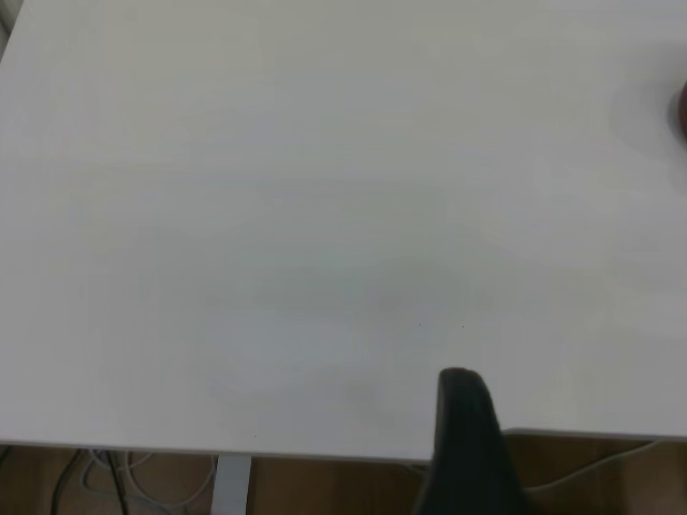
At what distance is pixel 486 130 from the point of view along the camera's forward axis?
0.564 meters

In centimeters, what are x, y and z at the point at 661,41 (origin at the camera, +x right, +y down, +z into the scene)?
(28.3, -20.5, 60.5)

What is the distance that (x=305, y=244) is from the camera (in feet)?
1.701

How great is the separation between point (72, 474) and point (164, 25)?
1.040 meters

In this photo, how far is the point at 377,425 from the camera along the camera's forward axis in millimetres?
456

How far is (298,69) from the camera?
1.954 feet

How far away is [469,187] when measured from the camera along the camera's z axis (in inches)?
21.25

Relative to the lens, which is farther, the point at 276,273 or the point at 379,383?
the point at 276,273

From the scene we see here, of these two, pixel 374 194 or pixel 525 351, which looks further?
pixel 374 194

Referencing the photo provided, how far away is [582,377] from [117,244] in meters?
0.364

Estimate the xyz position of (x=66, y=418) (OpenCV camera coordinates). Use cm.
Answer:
(-19.8, 10.7, 46.1)

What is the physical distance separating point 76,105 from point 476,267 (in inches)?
14.63

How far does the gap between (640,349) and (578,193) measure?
5.29 inches

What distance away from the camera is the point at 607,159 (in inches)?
21.64

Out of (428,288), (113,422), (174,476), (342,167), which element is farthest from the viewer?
(174,476)

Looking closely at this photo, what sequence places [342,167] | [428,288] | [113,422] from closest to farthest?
[113,422] < [428,288] < [342,167]

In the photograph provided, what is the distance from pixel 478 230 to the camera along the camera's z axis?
1.712ft

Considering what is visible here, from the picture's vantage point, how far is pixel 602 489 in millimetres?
1247

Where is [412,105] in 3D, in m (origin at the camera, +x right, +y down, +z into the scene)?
(0.054, -0.140, 0.577)

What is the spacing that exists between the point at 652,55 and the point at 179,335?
47.8 cm

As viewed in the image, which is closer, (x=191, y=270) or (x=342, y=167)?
(x=191, y=270)

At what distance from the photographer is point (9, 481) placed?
133.5 centimetres

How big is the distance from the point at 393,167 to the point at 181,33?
0.243 meters
